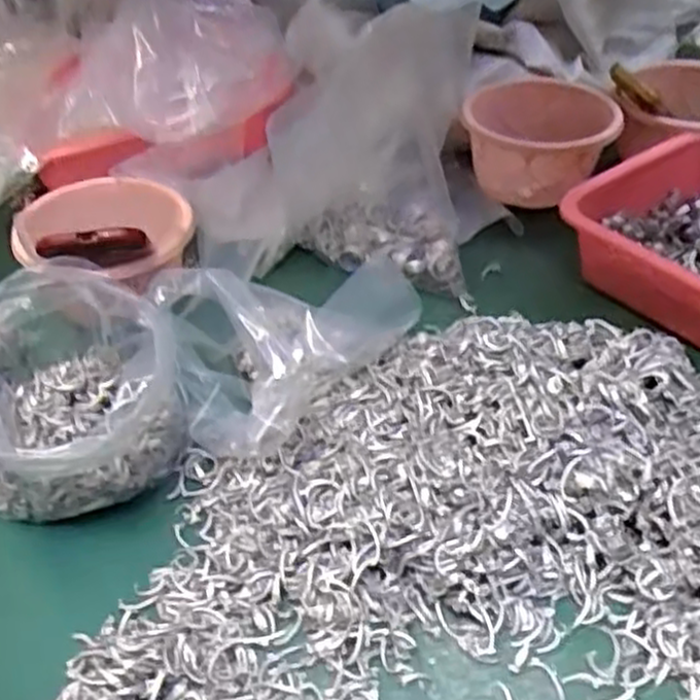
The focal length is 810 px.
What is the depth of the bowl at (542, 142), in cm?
80.7
